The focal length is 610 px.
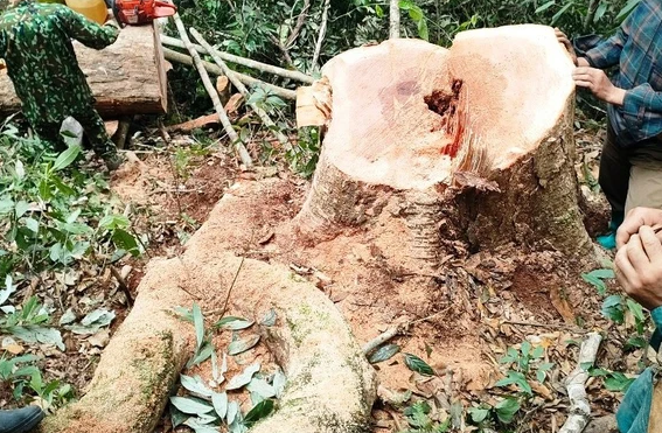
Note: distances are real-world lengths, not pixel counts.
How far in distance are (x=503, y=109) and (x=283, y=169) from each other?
2.07 meters

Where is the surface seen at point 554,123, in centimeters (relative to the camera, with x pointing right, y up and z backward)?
(96, 40, -258)

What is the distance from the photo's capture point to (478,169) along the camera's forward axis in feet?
8.82

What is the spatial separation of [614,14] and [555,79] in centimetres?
326

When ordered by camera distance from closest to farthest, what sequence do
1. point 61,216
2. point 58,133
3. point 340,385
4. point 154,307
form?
point 340,385
point 154,307
point 61,216
point 58,133

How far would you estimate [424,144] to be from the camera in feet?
9.27

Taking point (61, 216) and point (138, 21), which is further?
point (138, 21)

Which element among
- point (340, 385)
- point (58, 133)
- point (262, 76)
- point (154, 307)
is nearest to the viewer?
point (340, 385)

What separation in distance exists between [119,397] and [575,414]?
1.74 metres

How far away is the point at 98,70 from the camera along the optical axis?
4825mm

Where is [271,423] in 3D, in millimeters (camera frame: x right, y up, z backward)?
(-193, -672, -1982)

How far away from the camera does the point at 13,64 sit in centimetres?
422

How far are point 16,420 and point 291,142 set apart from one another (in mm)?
3146

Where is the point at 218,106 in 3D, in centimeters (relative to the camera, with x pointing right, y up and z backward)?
(-95, 93, -515)

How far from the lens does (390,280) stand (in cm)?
281

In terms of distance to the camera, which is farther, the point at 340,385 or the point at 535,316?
the point at 535,316

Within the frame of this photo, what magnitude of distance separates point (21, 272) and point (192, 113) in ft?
9.78

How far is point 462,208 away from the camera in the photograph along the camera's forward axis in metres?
2.80

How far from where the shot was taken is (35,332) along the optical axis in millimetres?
2773

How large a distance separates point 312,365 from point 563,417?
1.04 meters

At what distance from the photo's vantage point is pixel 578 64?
2.84m

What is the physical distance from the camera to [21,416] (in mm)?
2172

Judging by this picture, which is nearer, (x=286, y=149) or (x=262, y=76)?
(x=286, y=149)
